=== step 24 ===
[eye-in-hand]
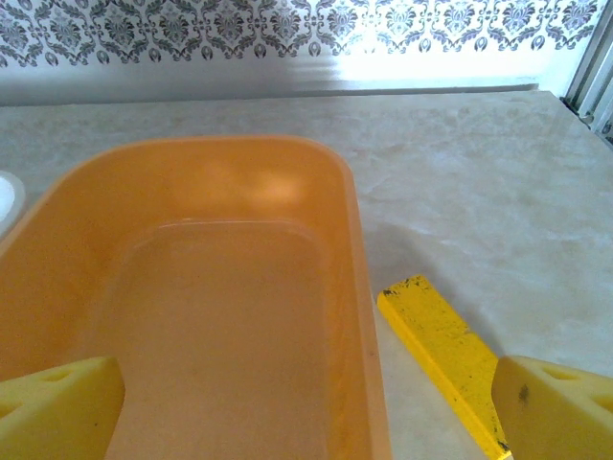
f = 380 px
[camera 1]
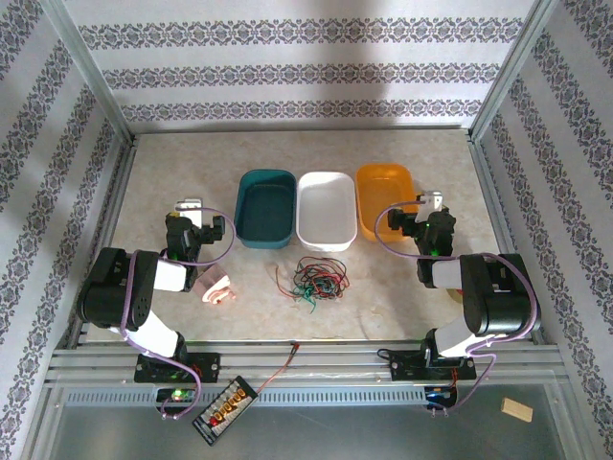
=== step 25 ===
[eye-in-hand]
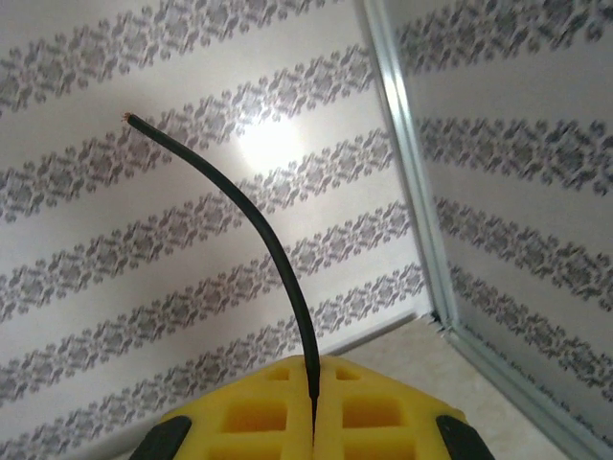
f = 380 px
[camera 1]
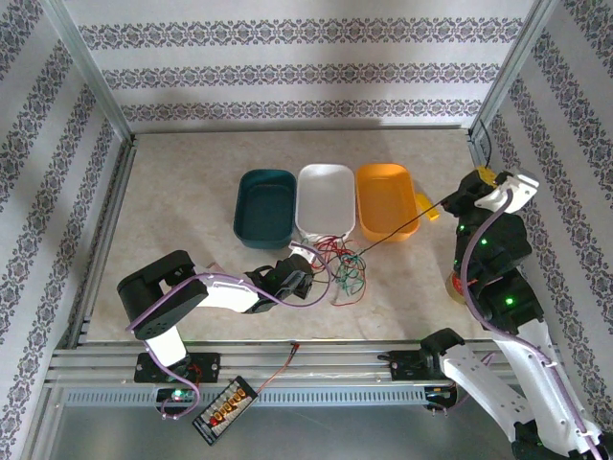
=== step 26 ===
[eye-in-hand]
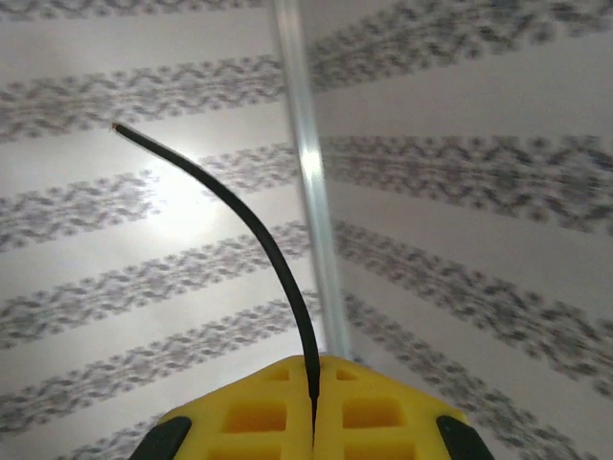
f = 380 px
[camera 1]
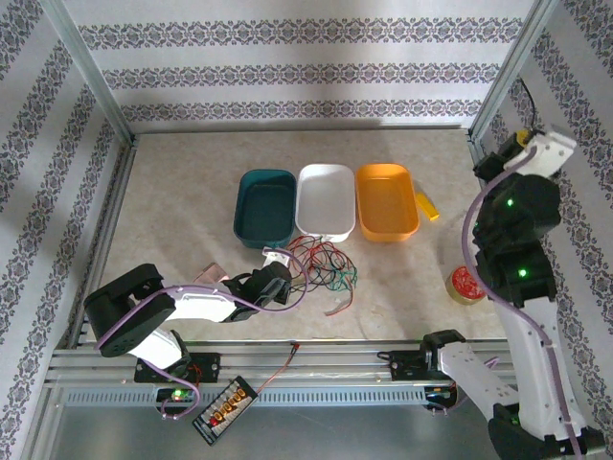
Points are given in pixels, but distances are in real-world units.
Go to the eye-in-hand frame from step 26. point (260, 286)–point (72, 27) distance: 45.4 cm
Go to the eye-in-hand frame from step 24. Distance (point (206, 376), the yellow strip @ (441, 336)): 11.7 cm
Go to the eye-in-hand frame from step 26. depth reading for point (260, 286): 66.0 cm
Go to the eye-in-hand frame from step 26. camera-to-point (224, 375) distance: 67.0 cm
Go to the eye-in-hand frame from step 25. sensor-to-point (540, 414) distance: 51.1 cm
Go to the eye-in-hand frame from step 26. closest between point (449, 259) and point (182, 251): Point (449, 259)
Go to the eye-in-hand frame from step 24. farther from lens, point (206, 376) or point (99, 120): Point (99, 120)
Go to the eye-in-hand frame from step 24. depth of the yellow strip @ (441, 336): 18.4 cm
